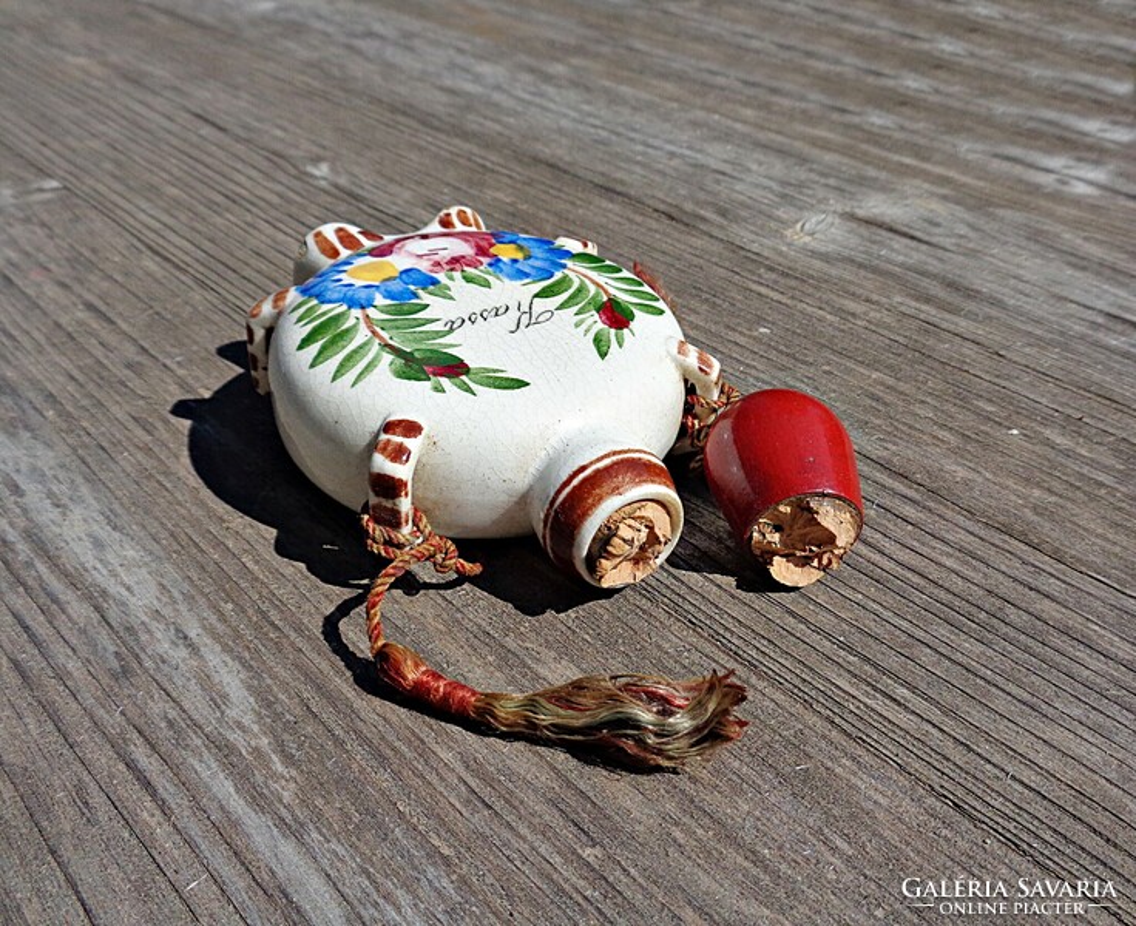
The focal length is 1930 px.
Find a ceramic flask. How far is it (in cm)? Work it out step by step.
Pixel: (485, 388)
Edge pixels: (258, 304), (666, 452)
Apparent size = sqrt((666 - 258)**2 + (452 - 304)**2) = 434 px
True size ~ 7.5 cm
Depth = focal length * true size / apparent size = 1930 * 7.5 / 434 = 33.4 cm
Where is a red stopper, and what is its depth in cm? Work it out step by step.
Pixel: (786, 482)
Edge pixels: (753, 394), (820, 576)
Apparent size = sqrt((820 - 753)**2 + (576 - 394)**2) = 194 px
True size ~ 3.3 cm
Depth = focal length * true size / apparent size = 1930 * 3.3 / 194 = 32.8 cm
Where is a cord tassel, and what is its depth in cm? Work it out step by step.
Pixel: (554, 710)
Edge pixels: (369, 602), (712, 750)
Apparent size = sqrt((712 - 369)**2 + (750 - 602)**2) = 374 px
True size ~ 6.0 cm
Depth = focal length * true size / apparent size = 1930 * 6.0 / 374 = 31.0 cm
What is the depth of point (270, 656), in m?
0.327
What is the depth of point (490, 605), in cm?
33.6
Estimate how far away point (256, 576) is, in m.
0.344
